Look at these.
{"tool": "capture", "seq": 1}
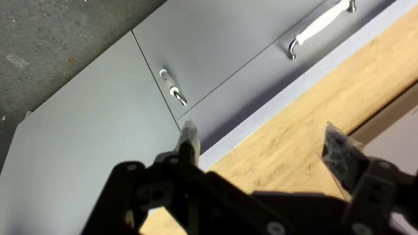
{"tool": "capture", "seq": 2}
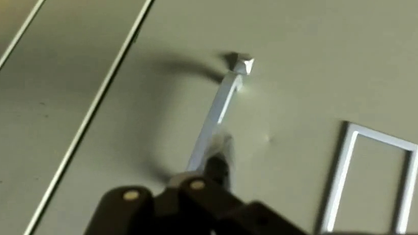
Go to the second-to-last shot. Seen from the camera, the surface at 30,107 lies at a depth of 39.6 inches.
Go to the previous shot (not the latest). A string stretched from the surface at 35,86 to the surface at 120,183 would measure 43.6 inches.
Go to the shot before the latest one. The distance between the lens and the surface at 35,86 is 38.0 inches.
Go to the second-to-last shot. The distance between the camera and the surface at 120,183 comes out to 3.8 inches.
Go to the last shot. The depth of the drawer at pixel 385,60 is 13.2 inches.
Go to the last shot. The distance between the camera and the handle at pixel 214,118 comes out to 12.4 inches.
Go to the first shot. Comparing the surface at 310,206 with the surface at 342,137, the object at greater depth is the surface at 342,137.
